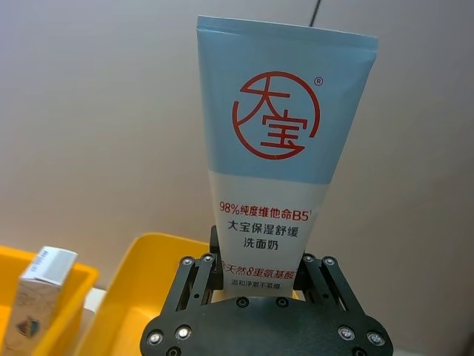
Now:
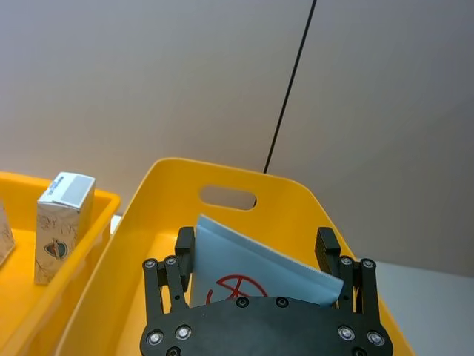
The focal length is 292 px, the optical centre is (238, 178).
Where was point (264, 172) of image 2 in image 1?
hidden
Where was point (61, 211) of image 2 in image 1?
[42, 288]
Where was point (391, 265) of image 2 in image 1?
hidden
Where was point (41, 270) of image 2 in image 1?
[7, 350]
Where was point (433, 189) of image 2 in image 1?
[392, 267]
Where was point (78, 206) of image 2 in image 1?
[59, 283]
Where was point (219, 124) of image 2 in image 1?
[199, 203]
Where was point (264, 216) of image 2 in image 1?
hidden
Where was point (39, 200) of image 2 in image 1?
[22, 277]
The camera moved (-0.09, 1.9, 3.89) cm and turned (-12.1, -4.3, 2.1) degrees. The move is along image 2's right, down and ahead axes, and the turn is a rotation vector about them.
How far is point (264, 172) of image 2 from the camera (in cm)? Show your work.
Match in image 1: hidden, so can't triangulate
Depth by eye: about 41.2 cm
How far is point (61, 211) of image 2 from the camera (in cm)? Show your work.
Match in image 1: (42, 288)
Lens distortion: small
With the camera's turn undone = (42, 288) rotated by (12.1, 4.3, -2.1) degrees = (84, 225)
Parallax in x = 84 - 61 = 23 px
Pixels from centre = 84 - 238 = -154 px
Depth = (focal length * move right - pixels from centre * move ahead) / parallax = (292 * (-0.09) - (-154) * 3.89) / 23 = (-26.28 - (-599.06)) / 23 = 572.78 / 23 = 24.9 cm
